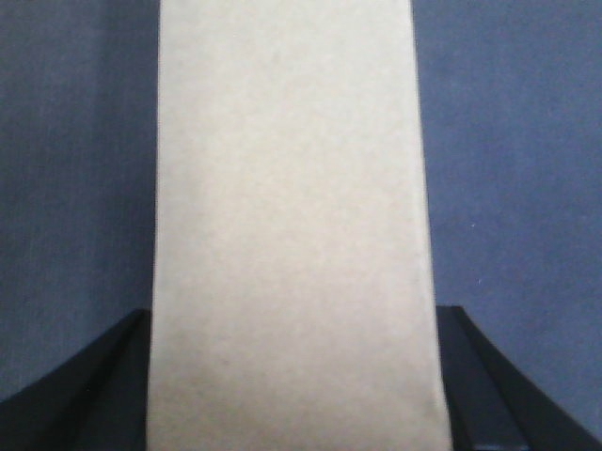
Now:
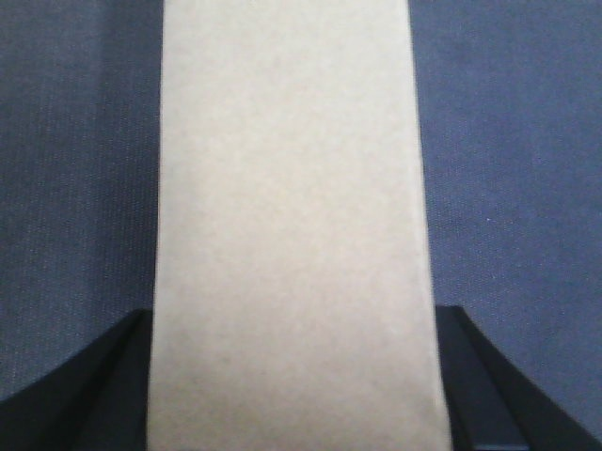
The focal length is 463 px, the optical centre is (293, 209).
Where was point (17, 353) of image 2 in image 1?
[22, 363]
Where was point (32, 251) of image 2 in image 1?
[34, 265]
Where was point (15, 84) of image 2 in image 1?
[16, 106]
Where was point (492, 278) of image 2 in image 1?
[478, 282]
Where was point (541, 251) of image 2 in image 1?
[525, 254]
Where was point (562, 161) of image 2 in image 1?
[545, 166]
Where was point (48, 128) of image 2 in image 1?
[48, 147]
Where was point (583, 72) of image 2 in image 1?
[564, 80]
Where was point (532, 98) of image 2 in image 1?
[514, 106]
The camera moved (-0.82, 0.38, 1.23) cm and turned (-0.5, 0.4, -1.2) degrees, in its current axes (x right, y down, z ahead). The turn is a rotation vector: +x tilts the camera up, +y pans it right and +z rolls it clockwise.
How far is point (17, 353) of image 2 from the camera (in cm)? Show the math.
Same point in image 1: (22, 363)
Lens distortion: small
Corrected for the turn = (22, 363) rotated by (0.5, -0.4, 1.2) degrees = (15, 353)
Parallax in x = 15 - 17 = -2 px, too small to triangulate
Depth ≈ 25.2 cm
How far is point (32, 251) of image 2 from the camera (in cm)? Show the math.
Same point in image 1: (34, 265)
Lens distortion: small
Corrected for the turn = (34, 265) rotated by (0.5, -0.4, 1.2) degrees = (29, 256)
Parallax in y = 256 - 251 = 5 px, too small to triangulate
Depth ≈ 26.3 cm
